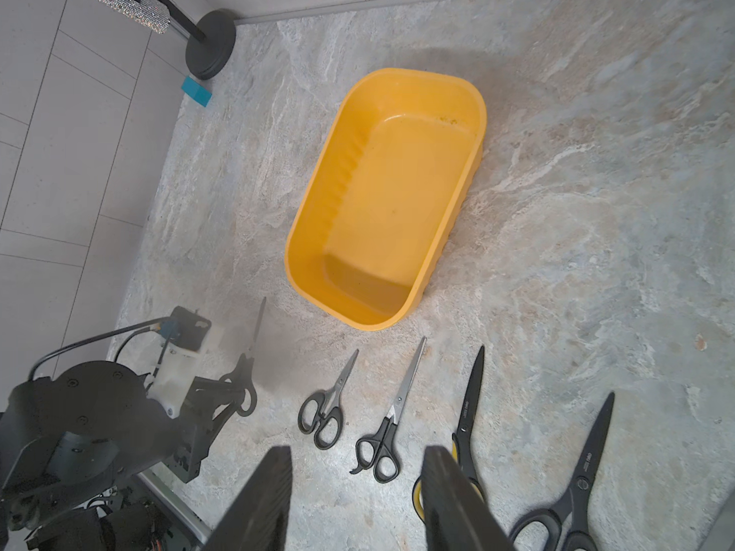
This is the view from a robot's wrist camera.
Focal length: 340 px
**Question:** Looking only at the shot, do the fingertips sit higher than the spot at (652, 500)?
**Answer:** Yep.

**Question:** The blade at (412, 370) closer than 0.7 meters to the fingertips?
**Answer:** yep

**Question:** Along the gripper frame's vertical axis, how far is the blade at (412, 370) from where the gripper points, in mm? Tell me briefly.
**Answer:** Go 174 millimeters down.

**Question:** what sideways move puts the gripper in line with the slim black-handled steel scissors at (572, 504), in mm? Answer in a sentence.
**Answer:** Lining my fingers up with the slim black-handled steel scissors at (572, 504) takes a sideways move of 186 millimeters right.

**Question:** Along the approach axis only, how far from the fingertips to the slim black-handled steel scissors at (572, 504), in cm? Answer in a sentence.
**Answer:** To be level with the slim black-handled steel scissors at (572, 504), the gripper must still advance 11.3 centimeters.

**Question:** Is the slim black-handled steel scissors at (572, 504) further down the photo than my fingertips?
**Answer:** Yep.

